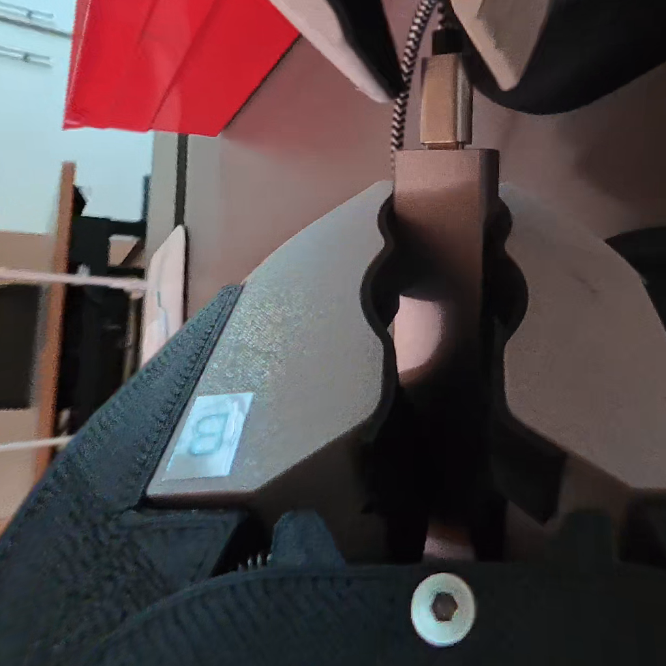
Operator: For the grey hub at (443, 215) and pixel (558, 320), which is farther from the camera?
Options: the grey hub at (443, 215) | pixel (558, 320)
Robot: the grey hub at (443, 215)
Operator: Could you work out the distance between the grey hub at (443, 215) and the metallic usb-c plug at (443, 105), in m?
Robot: 0.021 m
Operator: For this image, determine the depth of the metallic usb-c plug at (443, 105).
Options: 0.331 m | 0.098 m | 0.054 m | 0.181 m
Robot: 0.098 m
